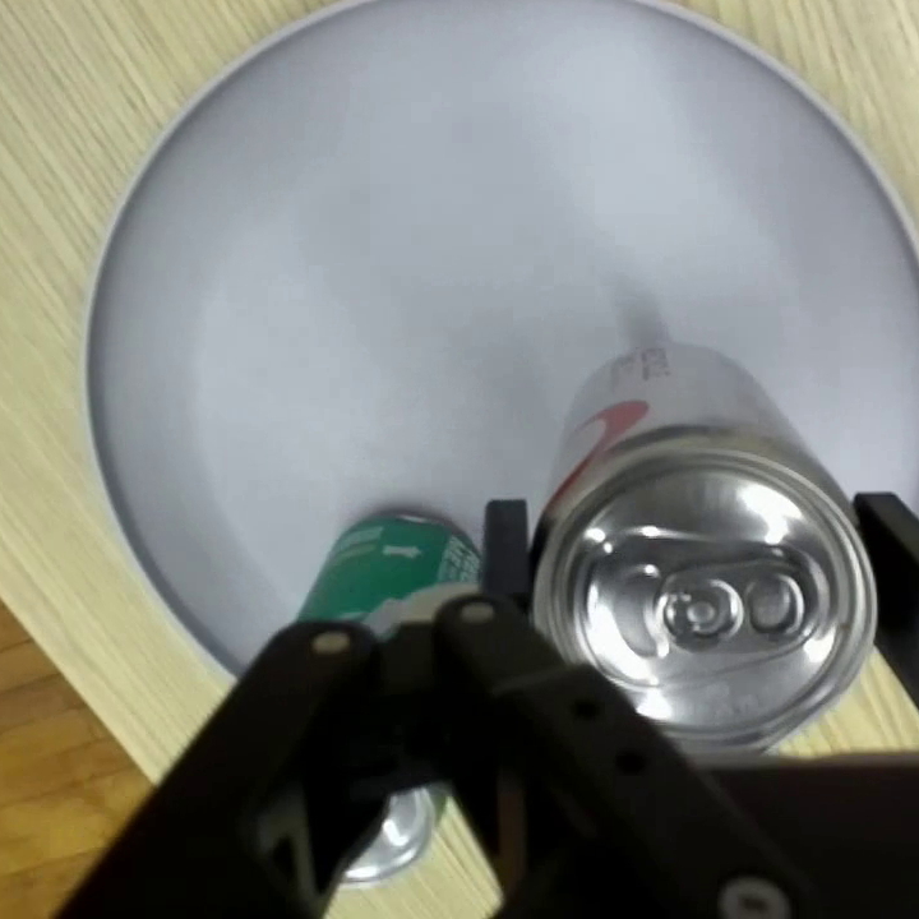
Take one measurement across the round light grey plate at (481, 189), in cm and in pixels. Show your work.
True span ≈ 24.4 cm
Edge pixels: (87, 384), (891, 194)
Span in the image = √((891 - 87)² + (384 - 194)²) = 826 px
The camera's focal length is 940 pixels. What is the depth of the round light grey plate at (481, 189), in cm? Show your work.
Depth = focal length · true span / span in the image = 940 · 24.4 / 826 = 27.8 cm
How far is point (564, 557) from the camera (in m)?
0.150
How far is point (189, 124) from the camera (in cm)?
26.2
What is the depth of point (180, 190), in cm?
27.0
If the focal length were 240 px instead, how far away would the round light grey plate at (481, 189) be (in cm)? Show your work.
Depth = focal length · true span / span in the image = 240 · 24.4 / 826 = 7.1 cm
